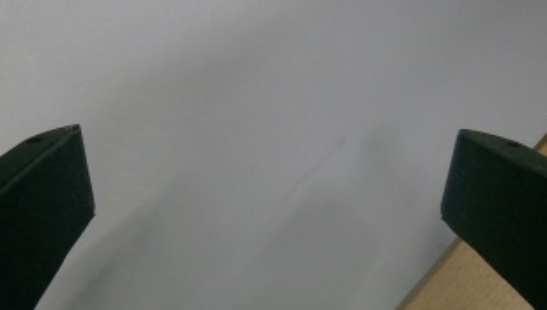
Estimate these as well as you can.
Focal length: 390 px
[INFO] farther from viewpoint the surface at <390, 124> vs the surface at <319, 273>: The surface at <390, 124>.
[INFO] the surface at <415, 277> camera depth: 11.7 centimetres.
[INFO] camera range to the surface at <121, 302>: 10.5 centimetres.
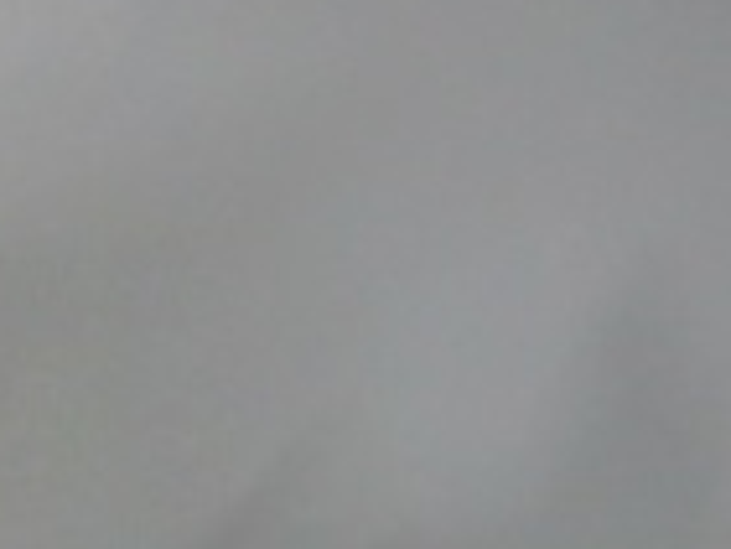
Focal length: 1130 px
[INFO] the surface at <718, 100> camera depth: 18.8 centimetres.
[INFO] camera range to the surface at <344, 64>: 18.9 centimetres.
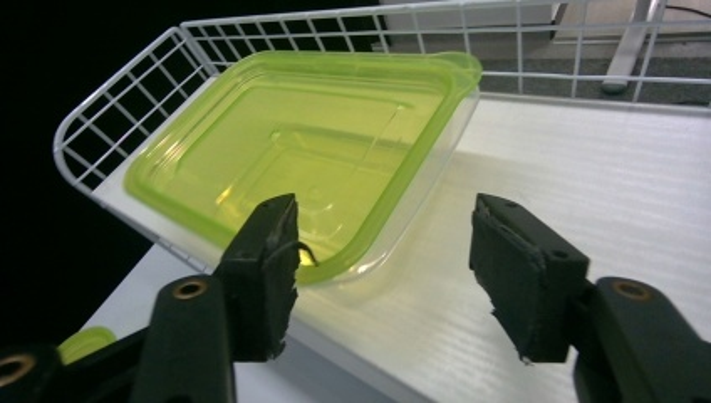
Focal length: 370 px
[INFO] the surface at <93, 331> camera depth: 40.1 centimetres.
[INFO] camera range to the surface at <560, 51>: 142.4 centimetres.
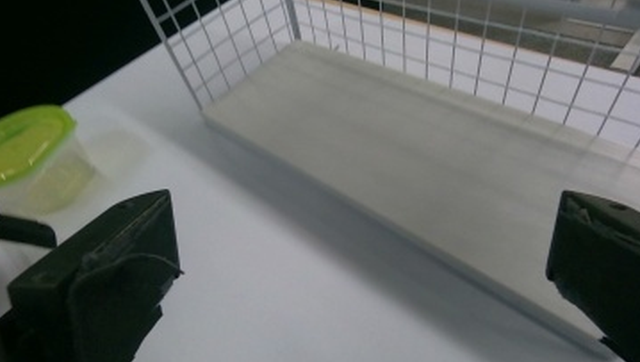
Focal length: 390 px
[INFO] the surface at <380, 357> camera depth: 24.0 centimetres.
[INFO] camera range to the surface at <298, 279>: 28.5 centimetres.
